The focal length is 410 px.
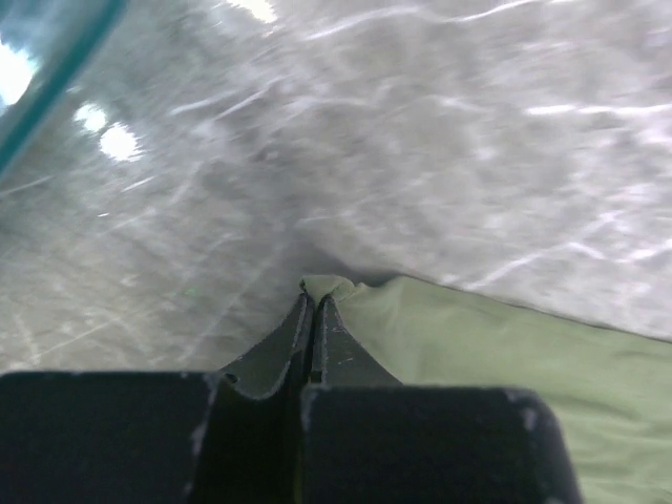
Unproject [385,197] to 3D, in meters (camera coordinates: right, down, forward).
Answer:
(0.023, -0.025, 0.184)

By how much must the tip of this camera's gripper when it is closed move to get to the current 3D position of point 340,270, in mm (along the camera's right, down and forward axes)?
(9, -10, 45)

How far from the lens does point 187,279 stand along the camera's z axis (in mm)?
177

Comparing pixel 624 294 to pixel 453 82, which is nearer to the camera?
pixel 453 82

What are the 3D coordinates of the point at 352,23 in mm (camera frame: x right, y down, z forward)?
(6, -84, 149)

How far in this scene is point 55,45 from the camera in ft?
0.424

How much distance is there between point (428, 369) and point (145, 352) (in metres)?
0.147

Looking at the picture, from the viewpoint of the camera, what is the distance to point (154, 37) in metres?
0.136

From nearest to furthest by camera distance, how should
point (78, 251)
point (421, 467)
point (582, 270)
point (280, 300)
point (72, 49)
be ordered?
1. point (421, 467)
2. point (72, 49)
3. point (78, 251)
4. point (280, 300)
5. point (582, 270)

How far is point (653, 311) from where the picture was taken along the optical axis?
10.62 inches

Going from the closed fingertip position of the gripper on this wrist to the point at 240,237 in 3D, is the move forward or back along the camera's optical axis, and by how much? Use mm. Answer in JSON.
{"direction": "forward", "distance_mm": 26}

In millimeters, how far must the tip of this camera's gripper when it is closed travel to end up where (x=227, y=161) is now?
66

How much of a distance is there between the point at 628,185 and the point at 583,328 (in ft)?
0.296

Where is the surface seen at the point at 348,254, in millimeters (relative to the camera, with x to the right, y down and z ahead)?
(6, 0, 191)

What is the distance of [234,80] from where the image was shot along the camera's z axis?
14.8 centimetres

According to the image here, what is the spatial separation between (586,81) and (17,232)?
244mm

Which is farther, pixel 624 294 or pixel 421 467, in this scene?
pixel 624 294

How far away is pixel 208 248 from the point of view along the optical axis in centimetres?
17.3

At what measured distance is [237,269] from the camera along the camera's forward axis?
0.593 feet

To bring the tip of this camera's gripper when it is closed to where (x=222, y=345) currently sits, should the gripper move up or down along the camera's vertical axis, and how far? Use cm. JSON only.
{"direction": "down", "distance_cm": 2.6}

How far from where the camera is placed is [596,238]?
22.7cm

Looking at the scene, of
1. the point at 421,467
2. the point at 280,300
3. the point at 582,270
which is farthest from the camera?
the point at 582,270

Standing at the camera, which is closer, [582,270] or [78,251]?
[78,251]

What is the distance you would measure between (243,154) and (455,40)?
9.5 cm

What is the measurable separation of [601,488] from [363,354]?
336mm

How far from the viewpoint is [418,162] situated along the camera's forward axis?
7.08 inches

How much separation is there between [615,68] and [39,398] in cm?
23.4
